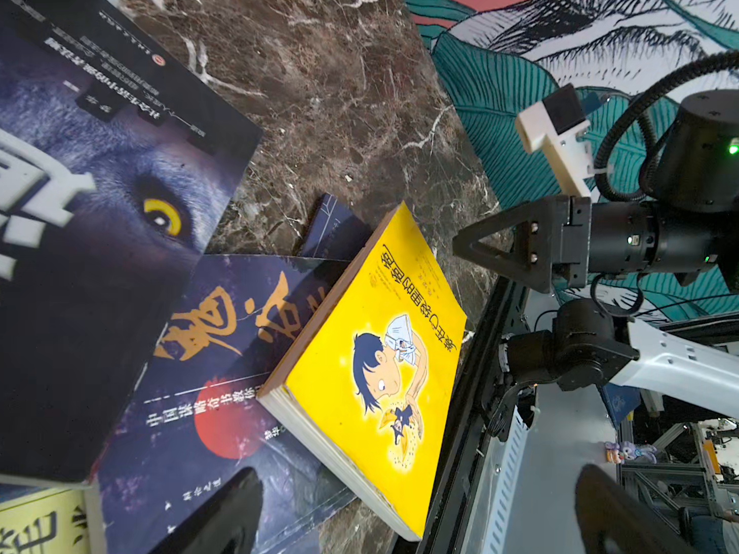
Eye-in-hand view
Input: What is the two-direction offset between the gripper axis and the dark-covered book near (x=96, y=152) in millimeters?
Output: left 154mm, up 69mm
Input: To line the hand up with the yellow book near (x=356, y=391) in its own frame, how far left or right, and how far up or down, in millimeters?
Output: left 34mm, down 57mm
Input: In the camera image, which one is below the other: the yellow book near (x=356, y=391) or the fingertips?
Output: the fingertips
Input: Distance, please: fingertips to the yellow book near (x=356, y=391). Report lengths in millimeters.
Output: about 118mm
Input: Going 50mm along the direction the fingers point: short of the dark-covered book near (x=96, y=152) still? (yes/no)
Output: yes
